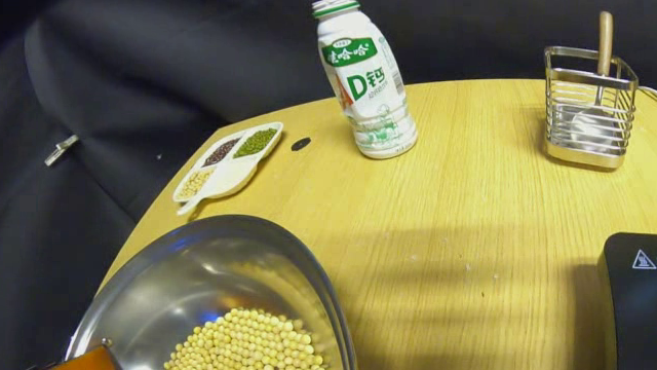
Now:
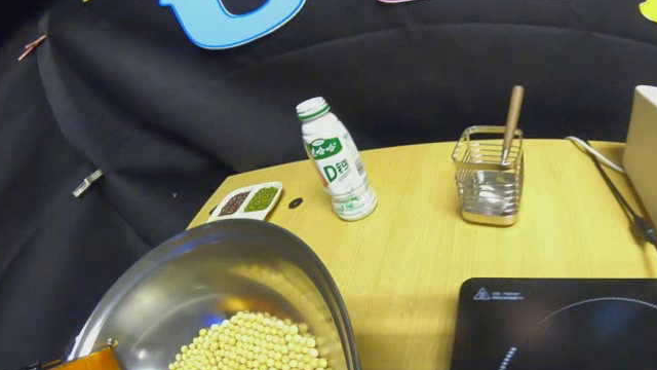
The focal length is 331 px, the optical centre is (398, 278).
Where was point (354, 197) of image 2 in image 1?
[389, 124]
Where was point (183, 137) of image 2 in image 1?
[168, 86]
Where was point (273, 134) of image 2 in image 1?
[274, 75]
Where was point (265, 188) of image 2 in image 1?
[261, 131]
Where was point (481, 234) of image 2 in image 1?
[578, 178]
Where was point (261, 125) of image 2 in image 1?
[260, 68]
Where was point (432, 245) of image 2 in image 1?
[509, 190]
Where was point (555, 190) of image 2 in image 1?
[651, 138]
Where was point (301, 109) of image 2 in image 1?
[319, 4]
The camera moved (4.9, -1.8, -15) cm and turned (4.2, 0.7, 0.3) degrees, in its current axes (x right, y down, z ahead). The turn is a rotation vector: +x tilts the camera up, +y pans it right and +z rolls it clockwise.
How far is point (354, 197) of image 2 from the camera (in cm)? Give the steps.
In image 1: (389, 124)
Lens distortion: too large to triangulate
Depth ≈ 45.0 cm
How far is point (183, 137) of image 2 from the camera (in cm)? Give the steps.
In image 1: (168, 86)
Lens distortion: too large to triangulate
Depth ≈ 61.4 cm
